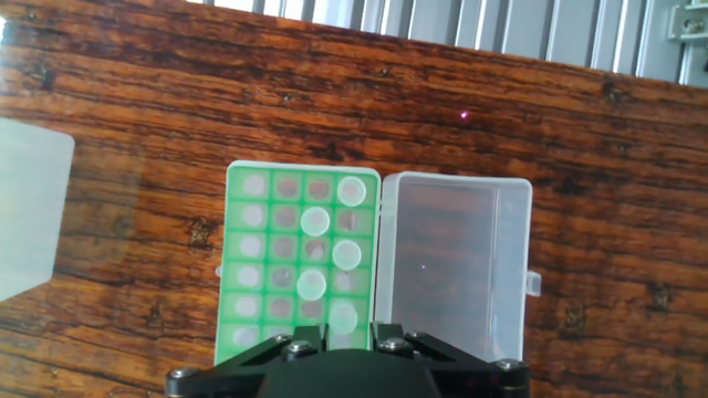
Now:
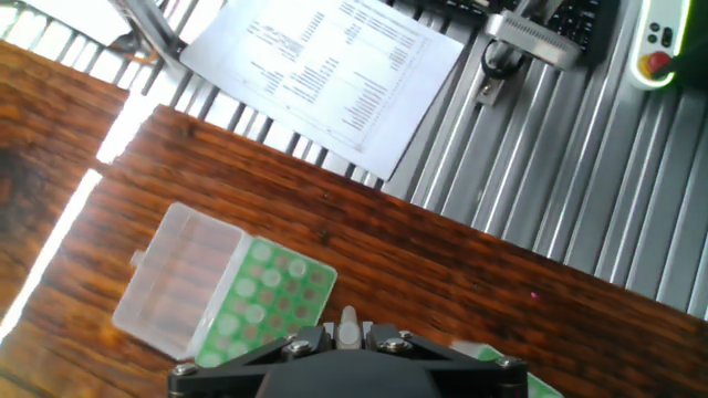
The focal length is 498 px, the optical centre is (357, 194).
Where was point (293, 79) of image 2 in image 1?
out of view
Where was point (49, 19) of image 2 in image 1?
out of view
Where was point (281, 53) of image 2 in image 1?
out of view
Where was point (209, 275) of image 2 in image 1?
out of view
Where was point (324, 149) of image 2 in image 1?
out of view
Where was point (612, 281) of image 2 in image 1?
[478, 47]
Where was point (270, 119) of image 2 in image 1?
out of view
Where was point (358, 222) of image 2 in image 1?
[92, 44]
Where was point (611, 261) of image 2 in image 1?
[474, 19]
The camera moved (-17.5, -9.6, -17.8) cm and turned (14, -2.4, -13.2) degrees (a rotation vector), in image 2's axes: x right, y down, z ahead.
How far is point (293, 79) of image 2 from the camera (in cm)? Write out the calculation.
Match in image 1: out of view, so can't triangulate
Estimated depth: about 64.6 cm
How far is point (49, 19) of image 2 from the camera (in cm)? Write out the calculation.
Match in image 1: out of view, so can't triangulate
Estimated depth: about 65.7 cm
